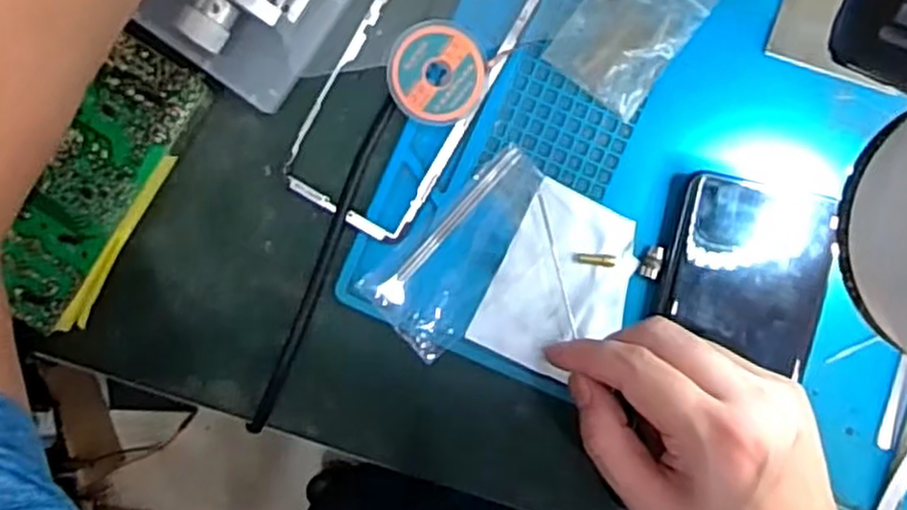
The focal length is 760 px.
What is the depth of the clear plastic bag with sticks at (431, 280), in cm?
36.6
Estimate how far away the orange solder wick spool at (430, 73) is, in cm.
35.2
